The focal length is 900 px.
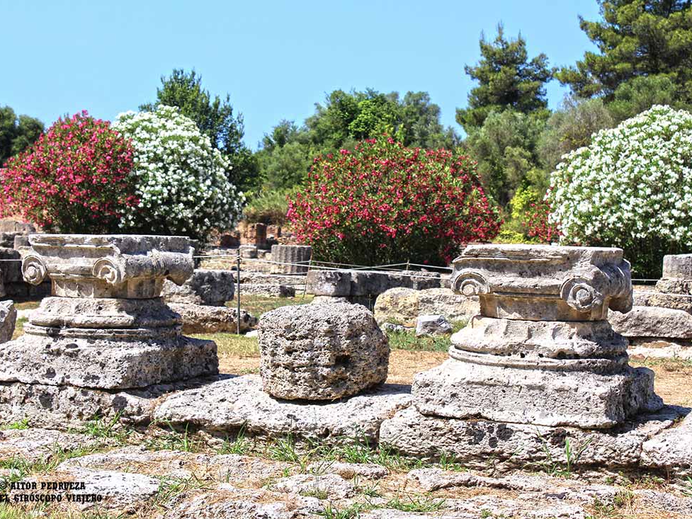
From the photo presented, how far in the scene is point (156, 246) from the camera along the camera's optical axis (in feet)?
19.7

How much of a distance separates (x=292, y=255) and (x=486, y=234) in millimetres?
4205

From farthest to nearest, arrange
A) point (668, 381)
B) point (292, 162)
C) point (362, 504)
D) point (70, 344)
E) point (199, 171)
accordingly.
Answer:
1. point (292, 162)
2. point (199, 171)
3. point (668, 381)
4. point (70, 344)
5. point (362, 504)

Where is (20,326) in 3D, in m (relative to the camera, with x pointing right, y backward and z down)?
(-4.13, -11.42, 0.85)

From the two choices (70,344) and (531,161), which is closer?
(70,344)

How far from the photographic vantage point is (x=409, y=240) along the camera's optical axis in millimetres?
18063

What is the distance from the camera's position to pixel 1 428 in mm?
5662

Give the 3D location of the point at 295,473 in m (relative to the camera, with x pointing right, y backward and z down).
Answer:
(-0.26, -4.71, 1.12)

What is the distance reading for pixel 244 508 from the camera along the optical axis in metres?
4.08

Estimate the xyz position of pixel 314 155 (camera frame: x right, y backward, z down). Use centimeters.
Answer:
(-124, -3608, -416)

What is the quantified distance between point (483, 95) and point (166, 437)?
36082 millimetres

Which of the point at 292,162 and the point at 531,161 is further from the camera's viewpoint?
the point at 292,162

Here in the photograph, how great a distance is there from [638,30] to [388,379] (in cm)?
2508

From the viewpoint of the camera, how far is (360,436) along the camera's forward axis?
4927 mm

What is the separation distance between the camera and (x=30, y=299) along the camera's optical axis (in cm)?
1482

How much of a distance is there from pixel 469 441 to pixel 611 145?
41.4 feet

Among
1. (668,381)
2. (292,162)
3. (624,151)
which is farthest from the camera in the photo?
(292,162)

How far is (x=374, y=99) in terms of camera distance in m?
42.3

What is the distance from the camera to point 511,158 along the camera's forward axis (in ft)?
103

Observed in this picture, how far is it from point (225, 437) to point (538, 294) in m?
1.99

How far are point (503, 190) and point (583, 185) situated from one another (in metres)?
15.7

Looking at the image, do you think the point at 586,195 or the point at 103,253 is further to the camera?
the point at 586,195

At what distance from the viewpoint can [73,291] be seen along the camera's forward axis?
5.86m
